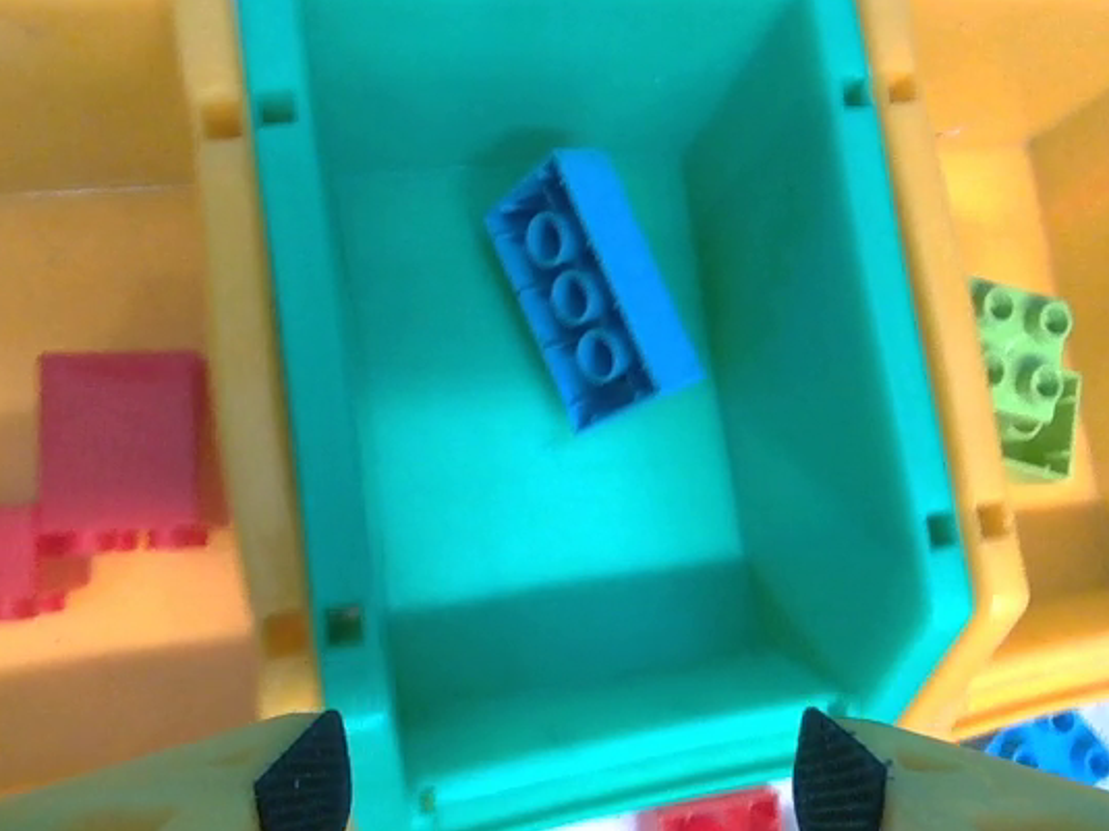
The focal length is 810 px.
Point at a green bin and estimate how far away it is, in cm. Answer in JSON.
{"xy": [523, 651], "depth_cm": 21.2}
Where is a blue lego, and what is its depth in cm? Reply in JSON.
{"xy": [593, 284], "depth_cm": 19.6}
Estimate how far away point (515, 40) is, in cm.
17.1
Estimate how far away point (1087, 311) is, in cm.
24.8
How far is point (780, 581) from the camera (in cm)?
20.7
